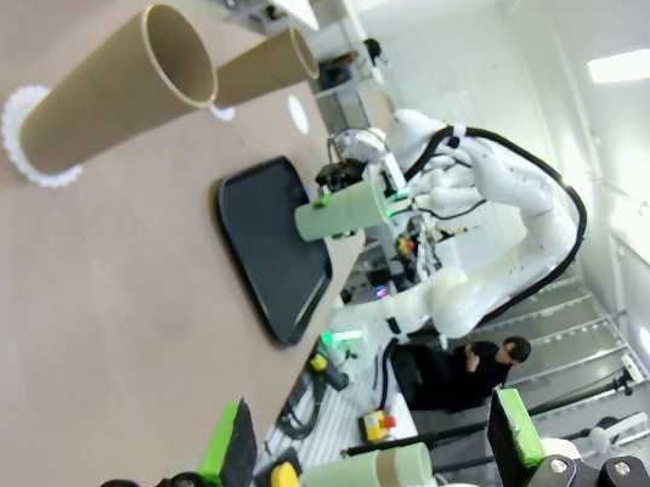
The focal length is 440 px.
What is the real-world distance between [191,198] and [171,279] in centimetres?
12.3

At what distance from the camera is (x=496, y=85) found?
472.0 centimetres

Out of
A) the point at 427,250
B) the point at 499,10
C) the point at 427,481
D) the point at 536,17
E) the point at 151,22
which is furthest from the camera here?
the point at 499,10

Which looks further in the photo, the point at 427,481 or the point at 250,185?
the point at 427,481

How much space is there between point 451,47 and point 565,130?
1.66m

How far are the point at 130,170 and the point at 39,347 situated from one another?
223 mm

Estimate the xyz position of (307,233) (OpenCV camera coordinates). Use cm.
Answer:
(-3.1, -1.8, 81.3)

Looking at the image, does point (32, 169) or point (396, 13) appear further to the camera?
point (396, 13)

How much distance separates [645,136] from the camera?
8.244 feet

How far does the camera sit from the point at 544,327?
4.22 metres

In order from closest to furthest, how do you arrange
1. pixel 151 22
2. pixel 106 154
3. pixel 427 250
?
pixel 151 22 < pixel 106 154 < pixel 427 250

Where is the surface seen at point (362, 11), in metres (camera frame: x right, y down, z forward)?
(0.320, -2.047, 3.542)

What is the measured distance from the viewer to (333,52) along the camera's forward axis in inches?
166.29

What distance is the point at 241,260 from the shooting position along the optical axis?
0.57 metres

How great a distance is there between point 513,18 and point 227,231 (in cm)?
500.6

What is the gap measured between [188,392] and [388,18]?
4333 millimetres

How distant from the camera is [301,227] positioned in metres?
0.81

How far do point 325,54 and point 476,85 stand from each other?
73.88 inches

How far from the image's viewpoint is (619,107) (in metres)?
2.76

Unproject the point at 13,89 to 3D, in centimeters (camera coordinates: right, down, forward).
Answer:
(-27.2, -13.5, 30.3)

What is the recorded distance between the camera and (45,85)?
340mm

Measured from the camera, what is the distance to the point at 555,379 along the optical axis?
366.4 cm

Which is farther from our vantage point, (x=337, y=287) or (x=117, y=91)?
(x=337, y=287)
